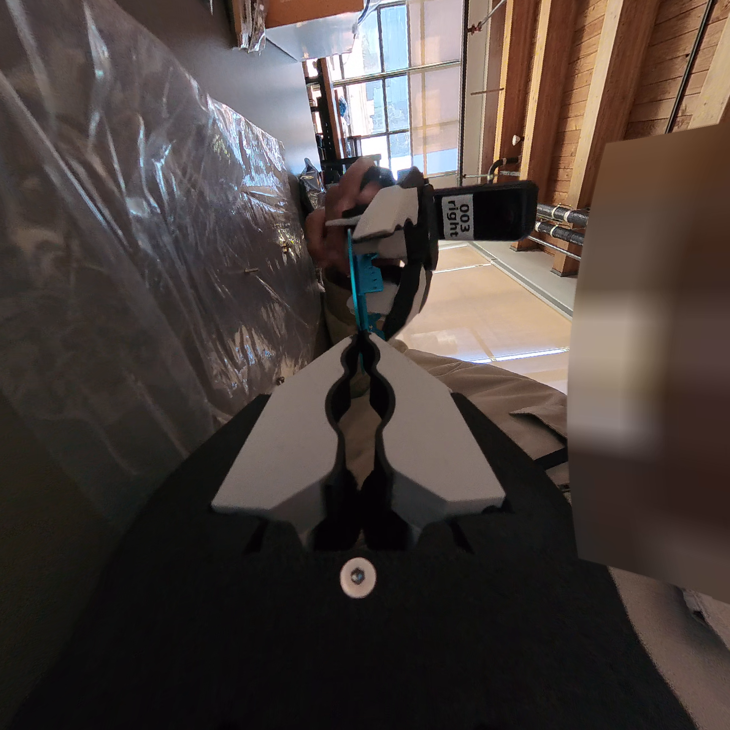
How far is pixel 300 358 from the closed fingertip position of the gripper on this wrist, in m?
0.112

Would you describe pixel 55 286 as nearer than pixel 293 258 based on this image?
Yes

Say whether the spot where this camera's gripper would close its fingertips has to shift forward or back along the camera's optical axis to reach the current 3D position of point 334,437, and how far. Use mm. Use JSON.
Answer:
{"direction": "back", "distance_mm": 72}

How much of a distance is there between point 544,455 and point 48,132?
0.366 metres

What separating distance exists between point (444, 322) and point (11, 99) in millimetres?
3458

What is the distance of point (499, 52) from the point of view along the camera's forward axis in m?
4.465

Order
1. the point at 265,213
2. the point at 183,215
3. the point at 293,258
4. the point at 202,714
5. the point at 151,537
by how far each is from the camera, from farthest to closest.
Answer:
the point at 293,258
the point at 265,213
the point at 183,215
the point at 151,537
the point at 202,714

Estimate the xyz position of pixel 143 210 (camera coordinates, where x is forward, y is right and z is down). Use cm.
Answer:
(9.1, -6.5, -4.6)

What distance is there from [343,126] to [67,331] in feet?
14.562

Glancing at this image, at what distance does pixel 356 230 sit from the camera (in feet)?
0.541

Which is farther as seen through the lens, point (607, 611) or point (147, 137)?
point (147, 137)

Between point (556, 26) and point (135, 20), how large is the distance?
534.3 cm

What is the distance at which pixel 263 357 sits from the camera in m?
0.170

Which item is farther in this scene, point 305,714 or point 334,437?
point 334,437

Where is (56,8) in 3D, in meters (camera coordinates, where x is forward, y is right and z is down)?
(0.071, -0.072, -0.083)

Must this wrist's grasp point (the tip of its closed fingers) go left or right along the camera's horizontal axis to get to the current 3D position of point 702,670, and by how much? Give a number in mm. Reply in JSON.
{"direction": "right", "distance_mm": 194}

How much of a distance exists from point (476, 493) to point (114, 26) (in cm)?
16.1

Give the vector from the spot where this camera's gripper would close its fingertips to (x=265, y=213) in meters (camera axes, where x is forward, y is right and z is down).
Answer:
(0.059, -0.068, -0.090)

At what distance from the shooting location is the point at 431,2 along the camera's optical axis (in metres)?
4.440

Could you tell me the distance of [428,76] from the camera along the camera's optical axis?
4904mm

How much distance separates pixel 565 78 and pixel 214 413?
5.419 m

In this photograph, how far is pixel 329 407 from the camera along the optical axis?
0.297ft

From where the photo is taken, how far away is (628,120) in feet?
9.484

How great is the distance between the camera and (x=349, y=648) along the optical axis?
4.2cm

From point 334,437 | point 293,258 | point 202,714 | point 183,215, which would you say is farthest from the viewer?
point 293,258

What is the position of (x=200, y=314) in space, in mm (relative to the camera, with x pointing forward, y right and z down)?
(113, -61, -19)

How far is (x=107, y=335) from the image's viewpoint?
0.239 feet
